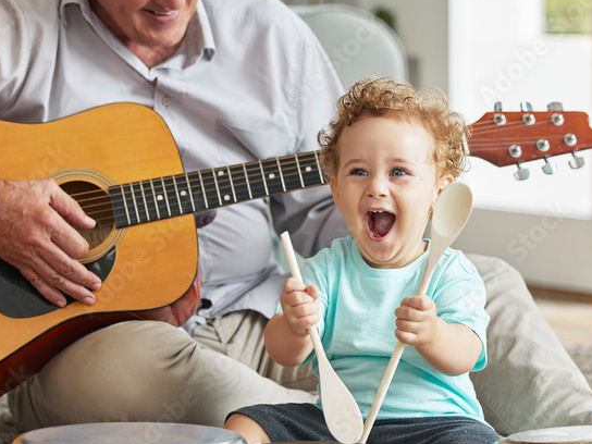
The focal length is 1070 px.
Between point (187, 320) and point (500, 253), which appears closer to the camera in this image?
point (187, 320)

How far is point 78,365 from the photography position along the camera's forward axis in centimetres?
117

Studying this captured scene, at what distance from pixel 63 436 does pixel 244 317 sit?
54cm

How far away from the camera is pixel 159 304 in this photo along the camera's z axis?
1229mm

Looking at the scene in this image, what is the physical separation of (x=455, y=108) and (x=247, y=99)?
195 cm

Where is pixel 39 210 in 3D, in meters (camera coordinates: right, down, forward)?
(-0.29, -0.01, 1.18)

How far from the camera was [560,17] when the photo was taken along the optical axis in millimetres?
2951

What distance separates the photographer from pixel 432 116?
101 cm

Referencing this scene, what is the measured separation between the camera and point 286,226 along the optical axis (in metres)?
1.46

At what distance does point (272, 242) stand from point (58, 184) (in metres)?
0.36

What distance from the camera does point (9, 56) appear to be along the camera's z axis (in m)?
1.35

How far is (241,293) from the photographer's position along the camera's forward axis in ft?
4.63

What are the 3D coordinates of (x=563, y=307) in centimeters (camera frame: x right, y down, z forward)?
(68, 22, 274)

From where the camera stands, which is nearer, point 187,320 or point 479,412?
point 479,412

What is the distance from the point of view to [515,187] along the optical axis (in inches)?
126

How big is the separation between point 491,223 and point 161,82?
2.02 m

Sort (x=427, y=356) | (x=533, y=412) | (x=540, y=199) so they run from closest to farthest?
1. (x=427, y=356)
2. (x=533, y=412)
3. (x=540, y=199)

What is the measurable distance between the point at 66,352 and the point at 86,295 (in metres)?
0.07

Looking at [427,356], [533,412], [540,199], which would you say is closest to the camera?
[427,356]

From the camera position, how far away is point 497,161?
3.87ft

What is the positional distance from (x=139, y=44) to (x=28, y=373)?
1.49 ft

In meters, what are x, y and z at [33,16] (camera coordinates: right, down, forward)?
(-0.34, -0.26, 1.38)

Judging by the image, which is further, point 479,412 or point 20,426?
point 20,426
